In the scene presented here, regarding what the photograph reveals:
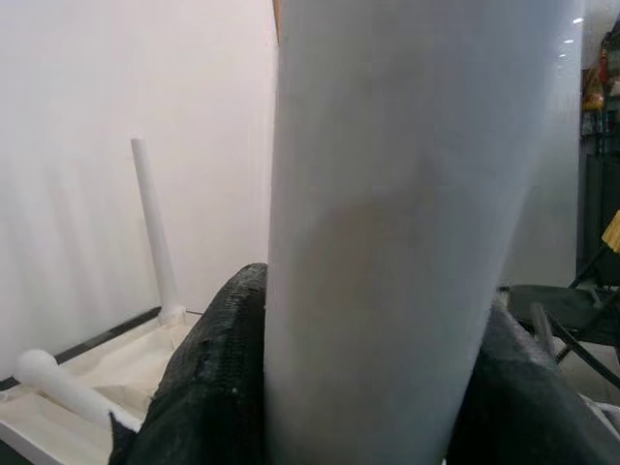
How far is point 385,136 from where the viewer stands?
57mm

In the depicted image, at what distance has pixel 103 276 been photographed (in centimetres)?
79.8

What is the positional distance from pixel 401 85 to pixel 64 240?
32.91 inches

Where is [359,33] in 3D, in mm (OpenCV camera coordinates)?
(6, -27, 54)

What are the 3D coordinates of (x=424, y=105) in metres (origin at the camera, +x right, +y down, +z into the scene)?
(0.015, -0.018, 0.055)

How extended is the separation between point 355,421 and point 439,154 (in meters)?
0.04

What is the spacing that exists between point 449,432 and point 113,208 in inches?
34.10

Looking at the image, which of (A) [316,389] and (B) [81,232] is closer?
(A) [316,389]

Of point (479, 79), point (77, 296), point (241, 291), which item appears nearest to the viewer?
point (479, 79)

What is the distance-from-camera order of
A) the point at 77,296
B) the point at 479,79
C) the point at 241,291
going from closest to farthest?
the point at 479,79 < the point at 241,291 < the point at 77,296

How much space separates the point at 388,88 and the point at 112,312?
89.1cm

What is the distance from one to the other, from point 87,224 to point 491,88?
0.85m

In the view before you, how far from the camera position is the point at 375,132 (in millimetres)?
57

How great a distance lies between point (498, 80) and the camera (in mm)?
54

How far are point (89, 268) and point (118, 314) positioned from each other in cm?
11.7

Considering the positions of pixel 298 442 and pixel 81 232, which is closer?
pixel 298 442

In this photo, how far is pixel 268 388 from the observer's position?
63mm

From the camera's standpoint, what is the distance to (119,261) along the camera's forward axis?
0.82 metres

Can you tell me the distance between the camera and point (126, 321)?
0.84 m

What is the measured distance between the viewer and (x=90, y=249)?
77.5 centimetres

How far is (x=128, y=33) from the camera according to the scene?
2.657ft

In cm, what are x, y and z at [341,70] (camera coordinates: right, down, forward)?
(0.4, -2.3, 5.6)
